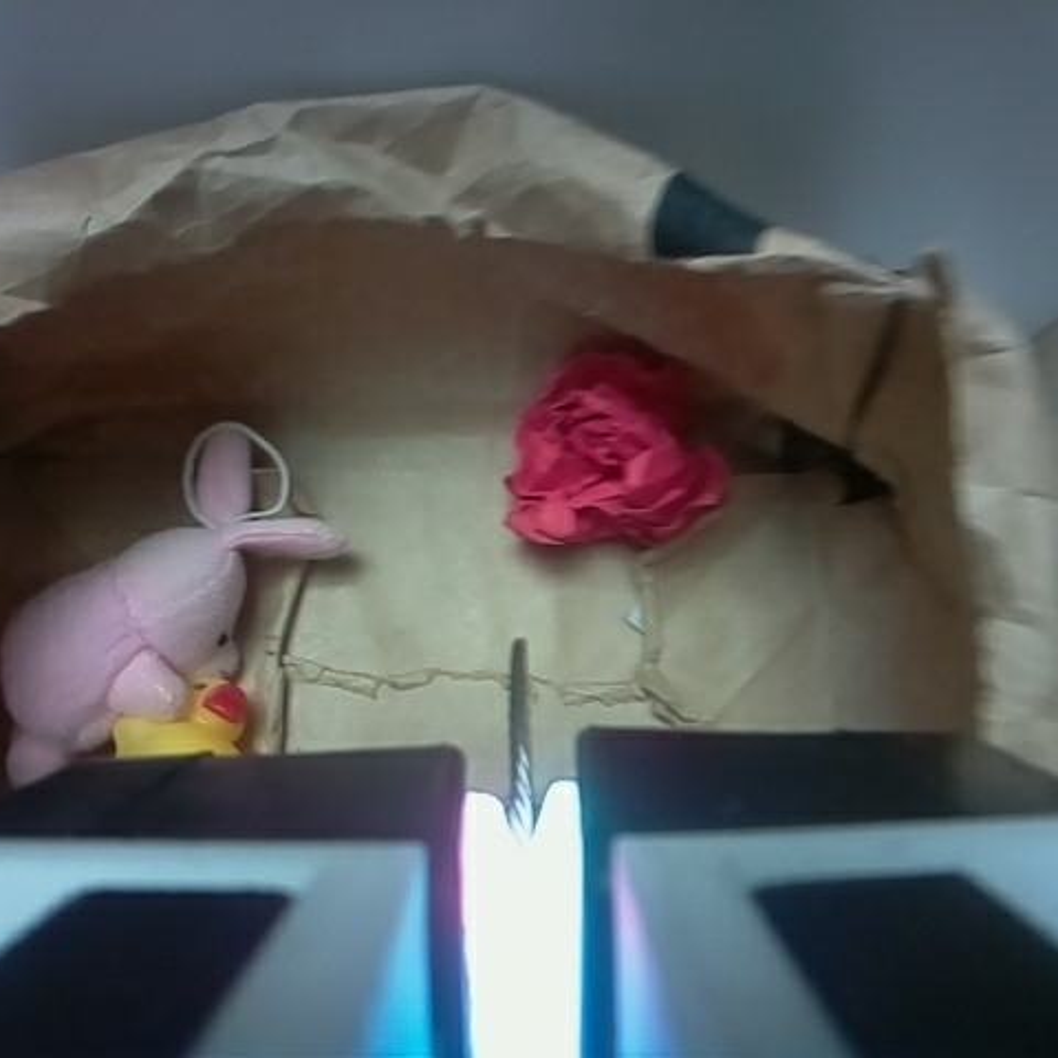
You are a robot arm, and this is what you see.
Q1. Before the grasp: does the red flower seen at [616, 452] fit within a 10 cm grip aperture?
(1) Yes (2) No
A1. (1)

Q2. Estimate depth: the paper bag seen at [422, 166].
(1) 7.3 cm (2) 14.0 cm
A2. (2)

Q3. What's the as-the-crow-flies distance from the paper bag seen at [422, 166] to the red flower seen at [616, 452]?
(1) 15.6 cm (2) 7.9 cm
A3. (2)

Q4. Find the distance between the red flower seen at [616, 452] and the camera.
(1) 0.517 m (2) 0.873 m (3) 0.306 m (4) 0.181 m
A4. (4)

